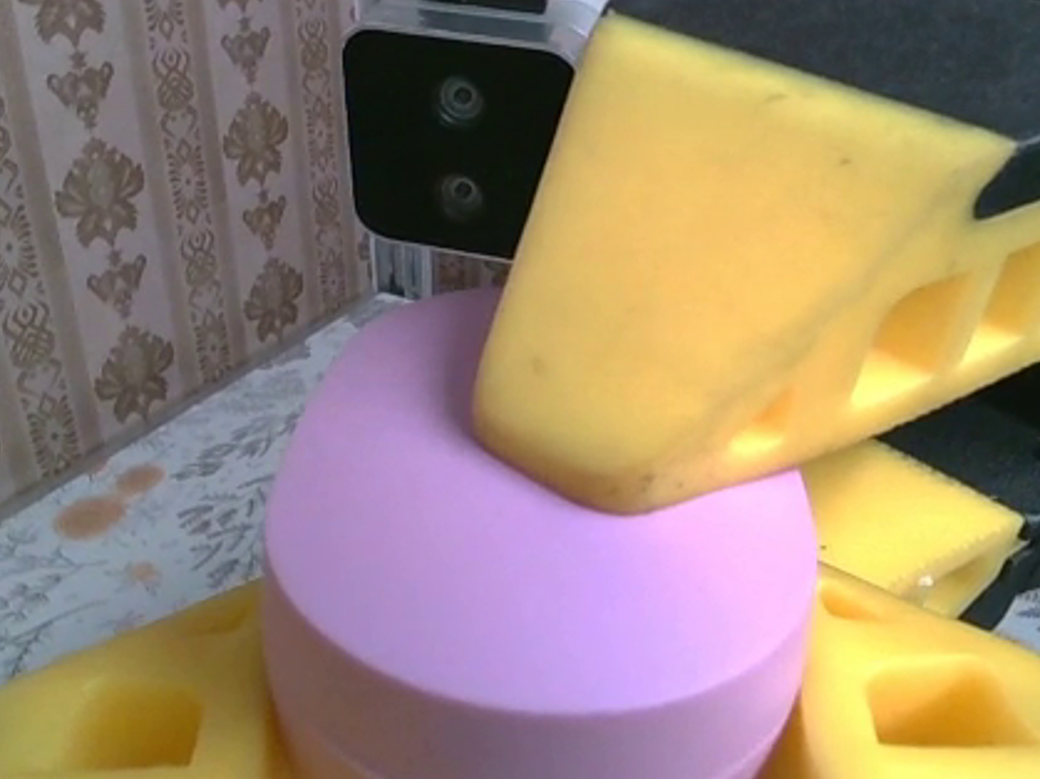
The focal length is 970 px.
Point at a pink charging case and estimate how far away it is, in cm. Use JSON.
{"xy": [517, 673], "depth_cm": 5.4}
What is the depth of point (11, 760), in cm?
6.0
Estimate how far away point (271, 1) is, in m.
0.730
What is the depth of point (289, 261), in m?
0.807
